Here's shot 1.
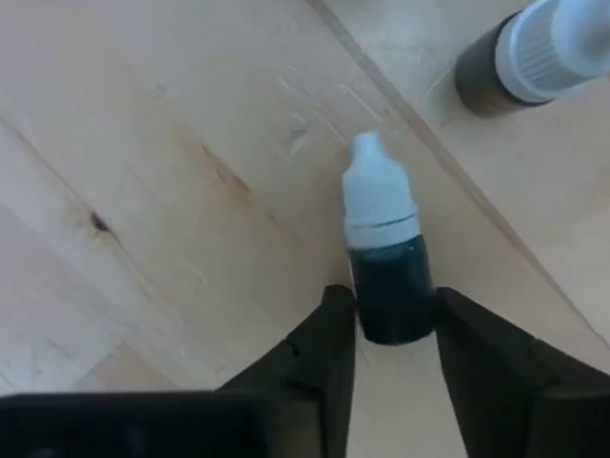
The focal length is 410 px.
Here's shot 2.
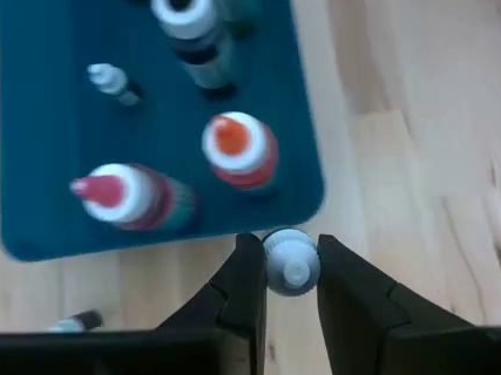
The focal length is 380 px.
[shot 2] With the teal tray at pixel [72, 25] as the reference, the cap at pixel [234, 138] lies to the right in the picture.
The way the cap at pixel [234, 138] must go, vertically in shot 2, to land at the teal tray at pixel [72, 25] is up.
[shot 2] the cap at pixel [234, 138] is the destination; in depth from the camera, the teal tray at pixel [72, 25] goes closer
